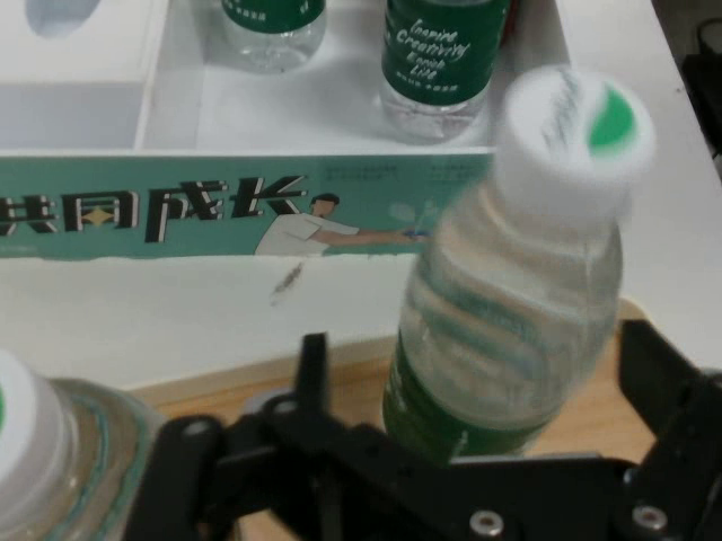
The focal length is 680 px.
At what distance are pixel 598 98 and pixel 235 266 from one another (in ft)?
0.76

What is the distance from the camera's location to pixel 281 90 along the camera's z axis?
1.335 feet

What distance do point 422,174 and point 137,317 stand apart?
0.512ft

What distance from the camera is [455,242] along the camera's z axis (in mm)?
173

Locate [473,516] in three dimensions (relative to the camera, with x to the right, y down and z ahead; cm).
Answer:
(1.6, 3.5, 9.7)

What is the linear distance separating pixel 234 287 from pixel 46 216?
3.62 inches

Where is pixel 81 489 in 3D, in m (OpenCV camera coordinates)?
(-0.055, 0.044, 0.136)

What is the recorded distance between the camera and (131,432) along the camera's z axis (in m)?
0.16

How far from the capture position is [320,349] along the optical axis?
16.6cm

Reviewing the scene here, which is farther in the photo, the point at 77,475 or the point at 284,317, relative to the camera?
the point at 284,317

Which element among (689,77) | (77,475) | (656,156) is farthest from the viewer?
(689,77)

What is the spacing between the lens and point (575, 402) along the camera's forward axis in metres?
0.32

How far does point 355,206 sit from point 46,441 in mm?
214

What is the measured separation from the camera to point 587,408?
31.3 cm

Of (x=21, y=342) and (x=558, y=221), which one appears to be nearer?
(x=558, y=221)

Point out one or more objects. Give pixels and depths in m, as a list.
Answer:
- bottle (508,327): 0.170 m

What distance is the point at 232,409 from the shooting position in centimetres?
30.6

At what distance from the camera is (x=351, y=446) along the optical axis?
0.12m
